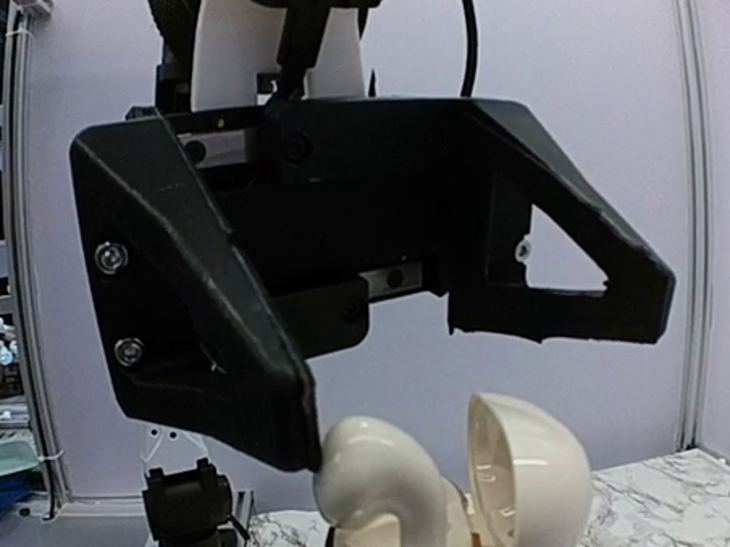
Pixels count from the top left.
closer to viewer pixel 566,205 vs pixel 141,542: pixel 566,205
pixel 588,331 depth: 11.5 centimetres
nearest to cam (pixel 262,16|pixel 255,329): pixel 255,329
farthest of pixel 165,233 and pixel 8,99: pixel 8,99
